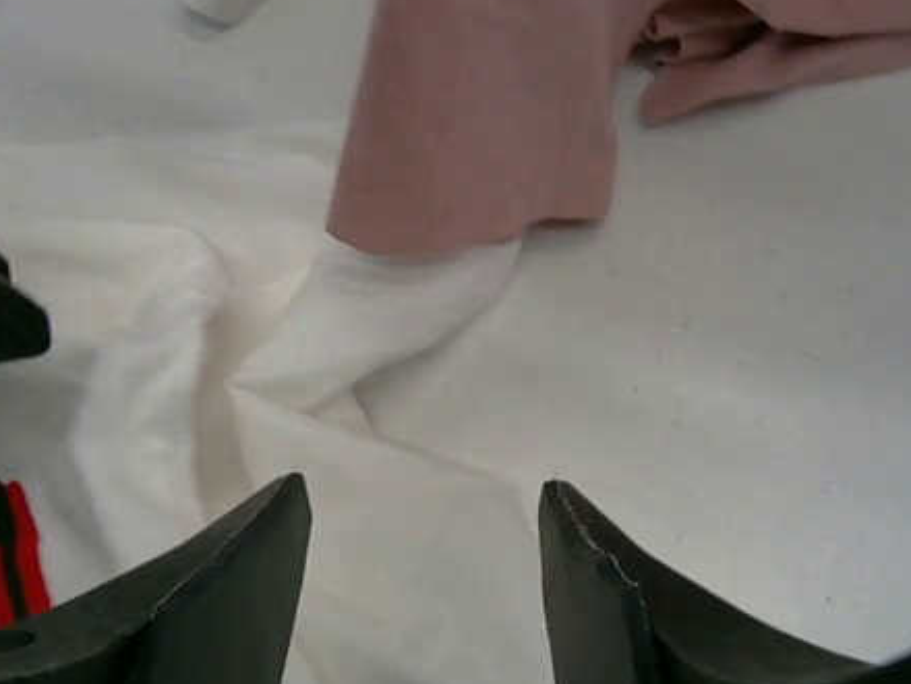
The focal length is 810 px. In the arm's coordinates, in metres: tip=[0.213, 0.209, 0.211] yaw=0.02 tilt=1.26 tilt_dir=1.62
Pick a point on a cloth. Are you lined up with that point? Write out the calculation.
Cloth: pixel (518, 5)
Spot straight below the gripper: (481, 623)
Gap right in the picture ≈ 0.021 m
Gap up in the picture ≈ 0.182 m
Picture right, in the arm's axes = (cos(yaw), sin(yaw)) = (cos(0.02), sin(0.02)) = (1.000, 0.020)
Picture up, in the arm's axes = (-sin(yaw), cos(yaw)) = (-0.020, 1.000)
Move = gap right × picture right + gap up × picture up = 0.021 × (1.000, 0.020) + 0.182 × (-0.020, 1.000) = (0.017, 0.182) m
New position = tip + move = (0.213, 0.209) + (0.017, 0.182) = (0.230, 0.391) m
Distance to move = √(0.017² + 0.182²) = 0.183 m
Lined up (within 0.02 m)? 0.183 ≥ 0.02, so no
